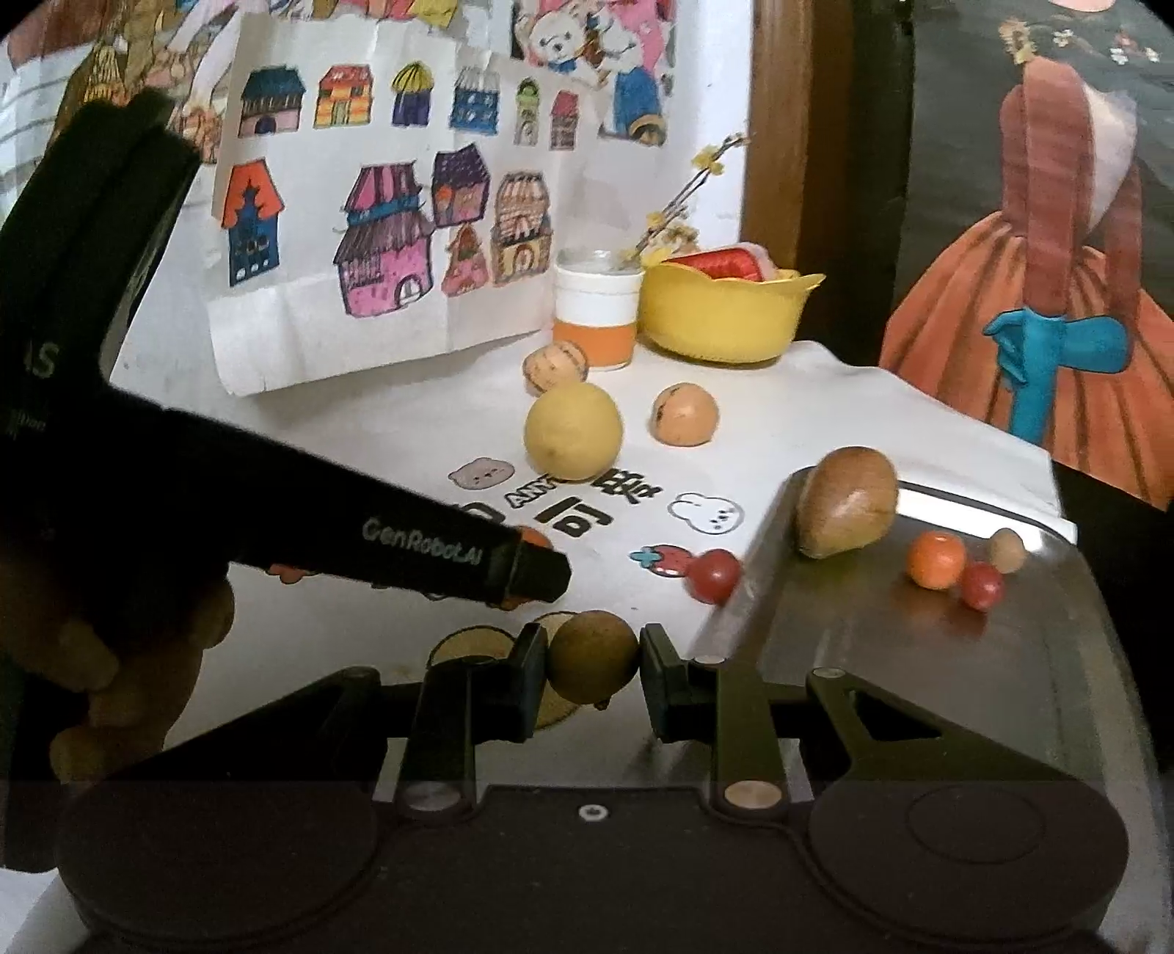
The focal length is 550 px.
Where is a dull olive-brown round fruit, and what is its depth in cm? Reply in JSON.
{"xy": [593, 657], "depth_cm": 12.9}
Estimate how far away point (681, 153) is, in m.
0.57
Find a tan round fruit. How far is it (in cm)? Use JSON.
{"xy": [572, 439], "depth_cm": 29.5}
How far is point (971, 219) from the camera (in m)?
0.58
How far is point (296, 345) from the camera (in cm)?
31.5
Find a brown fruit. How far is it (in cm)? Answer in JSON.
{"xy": [850, 492], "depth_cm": 24.8}
